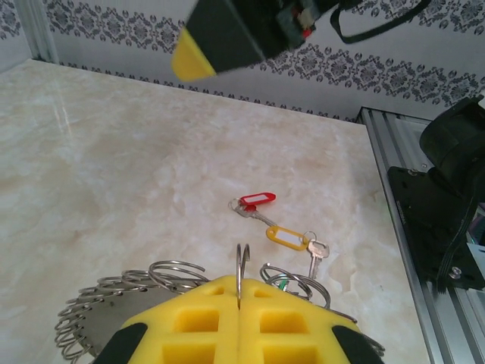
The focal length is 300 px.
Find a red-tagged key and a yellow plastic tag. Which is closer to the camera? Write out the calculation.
Red-tagged key: pixel (263, 197), depth ≈ 38.3 cm
Yellow plastic tag: pixel (295, 240), depth ≈ 34.2 cm
Comparison: 34.2 < 38.3
Closer to the camera: yellow plastic tag
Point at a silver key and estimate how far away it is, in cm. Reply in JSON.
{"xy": [319, 249], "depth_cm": 33.7}
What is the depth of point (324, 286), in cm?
30.3
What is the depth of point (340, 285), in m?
0.306
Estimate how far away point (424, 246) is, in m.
0.349
